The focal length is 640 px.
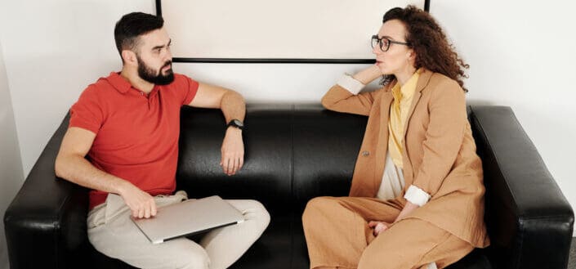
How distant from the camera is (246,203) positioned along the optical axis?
2289 millimetres

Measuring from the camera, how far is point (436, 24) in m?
2.30

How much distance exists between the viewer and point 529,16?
2607 millimetres

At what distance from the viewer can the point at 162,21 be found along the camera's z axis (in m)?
2.31

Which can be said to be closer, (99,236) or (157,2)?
(99,236)

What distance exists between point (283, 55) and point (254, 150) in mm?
463

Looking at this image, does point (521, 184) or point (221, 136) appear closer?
point (521, 184)

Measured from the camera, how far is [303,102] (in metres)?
2.77

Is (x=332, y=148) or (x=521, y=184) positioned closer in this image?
(x=521, y=184)

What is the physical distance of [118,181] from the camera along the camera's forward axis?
2.08 m

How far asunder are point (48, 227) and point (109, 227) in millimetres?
228

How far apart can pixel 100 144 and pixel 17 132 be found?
786 mm

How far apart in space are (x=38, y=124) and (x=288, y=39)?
117 cm

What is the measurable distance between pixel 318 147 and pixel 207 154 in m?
0.43

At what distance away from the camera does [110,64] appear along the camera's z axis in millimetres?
2691

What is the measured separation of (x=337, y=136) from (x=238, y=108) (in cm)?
40

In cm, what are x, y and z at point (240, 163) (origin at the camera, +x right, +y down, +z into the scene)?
(-18, 11, 242)

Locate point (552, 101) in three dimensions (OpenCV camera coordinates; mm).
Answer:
(1136, -140, 2738)

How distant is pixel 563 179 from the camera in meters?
2.89

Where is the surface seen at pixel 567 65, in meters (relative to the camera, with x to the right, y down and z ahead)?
(1.17, -0.29, 2.67)

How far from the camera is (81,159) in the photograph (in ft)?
6.93
